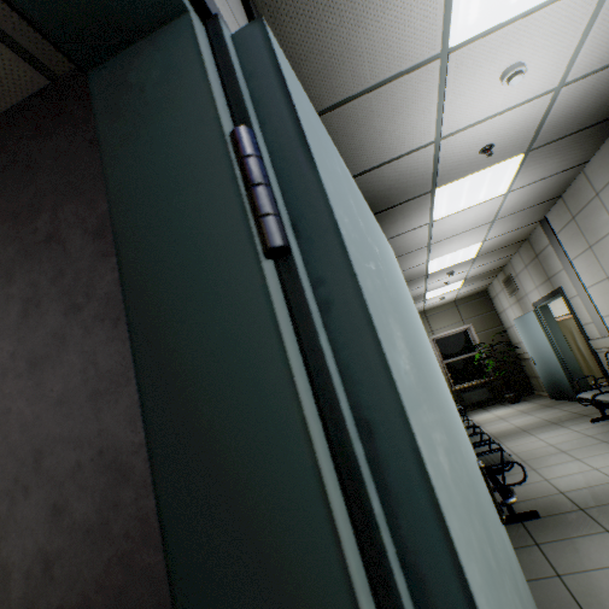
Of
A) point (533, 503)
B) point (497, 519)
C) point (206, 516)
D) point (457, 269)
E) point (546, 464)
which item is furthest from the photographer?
point (457, 269)

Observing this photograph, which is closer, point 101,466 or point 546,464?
point 101,466

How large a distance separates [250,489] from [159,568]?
1.13 meters

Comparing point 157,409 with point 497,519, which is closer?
point 157,409

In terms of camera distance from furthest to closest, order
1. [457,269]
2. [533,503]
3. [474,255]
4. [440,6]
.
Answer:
[457,269] → [474,255] → [533,503] → [440,6]

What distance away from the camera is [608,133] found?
4297 mm

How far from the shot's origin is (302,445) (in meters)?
0.41

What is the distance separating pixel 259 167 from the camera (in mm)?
484

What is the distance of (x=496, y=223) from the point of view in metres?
6.21

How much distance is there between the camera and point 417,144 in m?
3.35

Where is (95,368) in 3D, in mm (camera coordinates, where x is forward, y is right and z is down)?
(1451, -798, 241)

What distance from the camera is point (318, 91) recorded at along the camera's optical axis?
242 centimetres

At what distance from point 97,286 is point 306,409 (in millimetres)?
1387

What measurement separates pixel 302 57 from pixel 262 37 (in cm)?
184

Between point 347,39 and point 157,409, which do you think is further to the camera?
point 347,39

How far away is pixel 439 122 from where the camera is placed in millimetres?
3169

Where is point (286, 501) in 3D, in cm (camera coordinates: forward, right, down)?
(41, -2, 20)

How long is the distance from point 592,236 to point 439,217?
224 cm

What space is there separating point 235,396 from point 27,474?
151 cm

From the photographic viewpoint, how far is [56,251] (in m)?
1.61

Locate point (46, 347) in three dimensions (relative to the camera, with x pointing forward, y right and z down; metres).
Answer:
(1.54, -1.05, 0.17)

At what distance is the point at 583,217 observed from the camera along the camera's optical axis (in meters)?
5.57

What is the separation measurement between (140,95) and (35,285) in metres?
1.41
